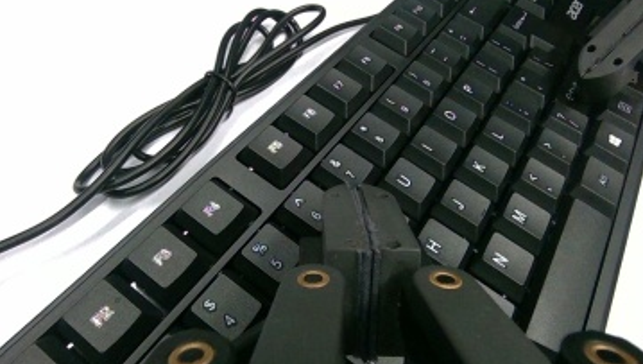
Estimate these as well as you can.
- Give a pixel on any keys, and its distance along the optical axis in centimetres.
- (443, 138), 14.1cm
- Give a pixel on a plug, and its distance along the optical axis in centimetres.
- Can't see any plug
